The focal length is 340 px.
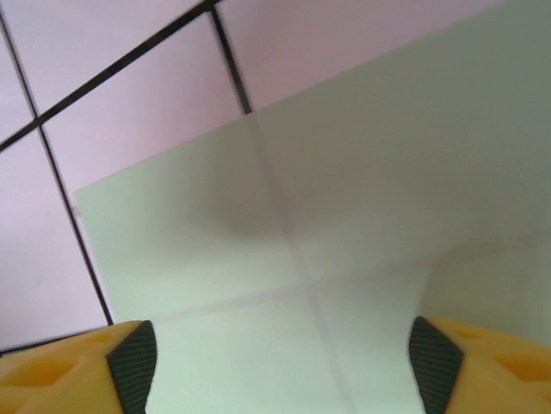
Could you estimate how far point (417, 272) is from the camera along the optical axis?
99 millimetres

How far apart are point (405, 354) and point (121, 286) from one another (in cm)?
11.6

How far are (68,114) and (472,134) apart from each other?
152 mm

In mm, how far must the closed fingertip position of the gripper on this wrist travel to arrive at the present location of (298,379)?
38

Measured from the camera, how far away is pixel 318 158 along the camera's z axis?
0.346ft

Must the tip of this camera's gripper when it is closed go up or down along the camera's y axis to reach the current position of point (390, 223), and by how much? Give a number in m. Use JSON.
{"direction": "up", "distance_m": 0.031}

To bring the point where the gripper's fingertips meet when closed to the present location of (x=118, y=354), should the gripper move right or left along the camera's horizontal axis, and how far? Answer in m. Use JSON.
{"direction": "left", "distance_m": 0.038}

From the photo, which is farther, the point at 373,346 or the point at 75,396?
the point at 373,346

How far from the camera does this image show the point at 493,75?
8.5cm

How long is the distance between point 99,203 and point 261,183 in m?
0.078

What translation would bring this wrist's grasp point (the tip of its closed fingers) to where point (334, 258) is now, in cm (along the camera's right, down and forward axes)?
(1.7, -1.9, 1.5)

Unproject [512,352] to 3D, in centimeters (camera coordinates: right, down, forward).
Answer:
(4.9, 2.9, 6.9)

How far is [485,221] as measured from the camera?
9.0 cm

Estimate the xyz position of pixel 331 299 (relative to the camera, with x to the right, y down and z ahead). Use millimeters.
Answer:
(18, 29, 111)

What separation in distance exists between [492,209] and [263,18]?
0.087m

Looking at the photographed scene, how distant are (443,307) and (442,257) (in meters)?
0.015

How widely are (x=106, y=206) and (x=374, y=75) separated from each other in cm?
11.7

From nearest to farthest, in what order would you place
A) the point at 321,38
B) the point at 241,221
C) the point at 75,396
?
the point at 75,396, the point at 321,38, the point at 241,221

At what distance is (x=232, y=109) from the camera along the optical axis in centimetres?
11.4

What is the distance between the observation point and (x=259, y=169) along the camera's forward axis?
114 mm

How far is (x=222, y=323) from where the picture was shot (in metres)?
0.130

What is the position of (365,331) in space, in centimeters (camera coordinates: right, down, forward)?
(2.9, 3.9, 10.8)

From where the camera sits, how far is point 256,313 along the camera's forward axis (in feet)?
0.404

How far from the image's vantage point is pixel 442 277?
0.097m

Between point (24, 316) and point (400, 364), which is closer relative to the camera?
point (400, 364)

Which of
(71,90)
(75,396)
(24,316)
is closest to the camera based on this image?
(75,396)
